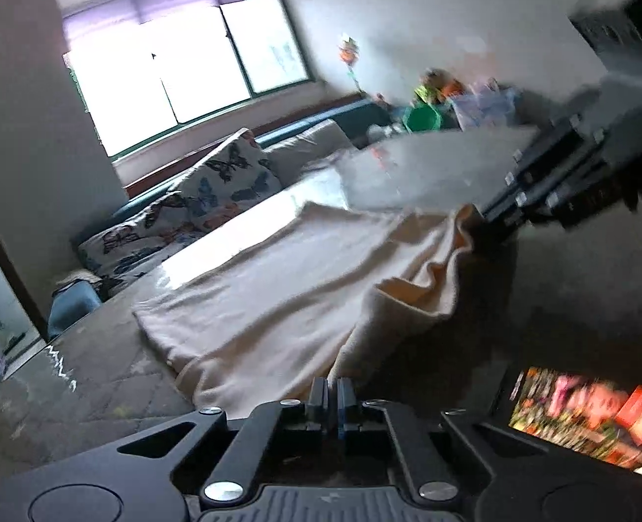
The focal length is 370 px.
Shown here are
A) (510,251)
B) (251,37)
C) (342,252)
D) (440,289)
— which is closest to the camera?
(440,289)

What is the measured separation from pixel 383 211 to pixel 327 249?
0.098m

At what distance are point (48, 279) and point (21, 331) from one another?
239.4cm

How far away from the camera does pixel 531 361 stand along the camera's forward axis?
0.560 feet

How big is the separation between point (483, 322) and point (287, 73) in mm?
3414

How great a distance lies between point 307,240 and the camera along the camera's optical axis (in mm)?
443

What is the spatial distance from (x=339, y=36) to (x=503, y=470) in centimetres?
329.7

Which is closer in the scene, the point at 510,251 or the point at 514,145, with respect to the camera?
the point at 510,251

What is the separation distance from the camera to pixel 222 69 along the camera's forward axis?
8.987 feet

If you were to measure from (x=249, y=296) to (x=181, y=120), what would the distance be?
275.8cm

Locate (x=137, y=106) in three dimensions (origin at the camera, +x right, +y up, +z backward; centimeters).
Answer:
(-140.7, 121.7, -240.6)

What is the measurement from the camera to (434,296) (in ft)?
0.714

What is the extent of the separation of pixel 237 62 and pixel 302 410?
329.2 cm

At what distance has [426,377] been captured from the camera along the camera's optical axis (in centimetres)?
19.1

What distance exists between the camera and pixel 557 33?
146.5 centimetres

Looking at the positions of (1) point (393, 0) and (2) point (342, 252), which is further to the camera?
(1) point (393, 0)

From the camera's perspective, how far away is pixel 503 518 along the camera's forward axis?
0.145 ft

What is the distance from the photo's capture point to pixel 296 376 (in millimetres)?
194

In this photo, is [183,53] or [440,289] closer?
[440,289]

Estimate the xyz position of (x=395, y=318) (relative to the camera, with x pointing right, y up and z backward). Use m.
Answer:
(0.036, -0.028, -0.175)

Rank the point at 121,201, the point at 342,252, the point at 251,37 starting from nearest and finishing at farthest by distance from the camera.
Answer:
1. the point at 342,252
2. the point at 121,201
3. the point at 251,37

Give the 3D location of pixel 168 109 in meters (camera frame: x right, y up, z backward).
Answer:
(-1.196, 1.217, -2.554)

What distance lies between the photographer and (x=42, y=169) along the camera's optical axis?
1520 millimetres
